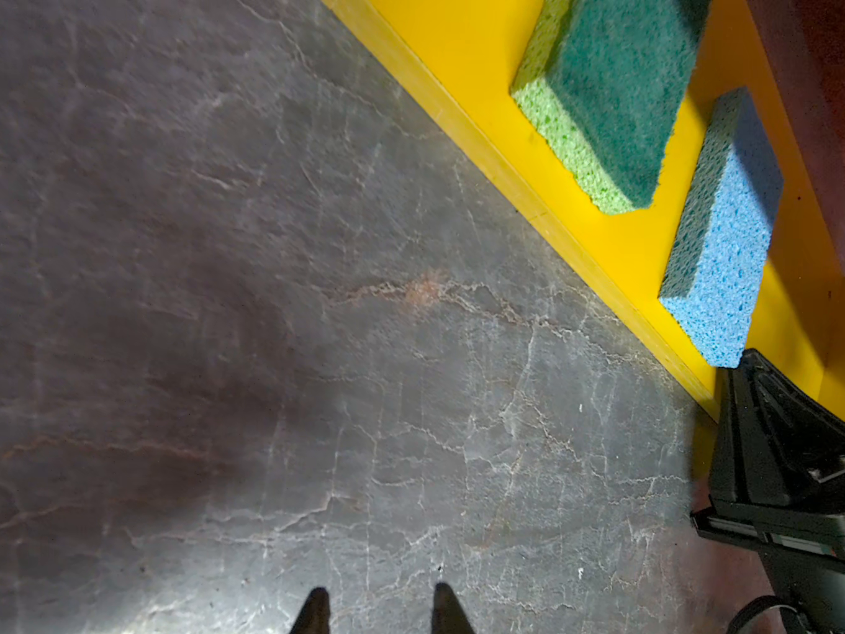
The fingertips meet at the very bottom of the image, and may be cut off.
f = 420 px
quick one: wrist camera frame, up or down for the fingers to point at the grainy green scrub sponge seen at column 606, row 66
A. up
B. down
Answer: A
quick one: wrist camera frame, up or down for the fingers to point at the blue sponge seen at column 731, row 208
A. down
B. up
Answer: B
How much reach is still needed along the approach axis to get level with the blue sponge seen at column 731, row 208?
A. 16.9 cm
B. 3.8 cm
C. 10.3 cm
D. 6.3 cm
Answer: A
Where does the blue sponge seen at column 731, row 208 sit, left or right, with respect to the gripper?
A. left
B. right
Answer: B
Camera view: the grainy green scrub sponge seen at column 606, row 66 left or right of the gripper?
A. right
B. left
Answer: A
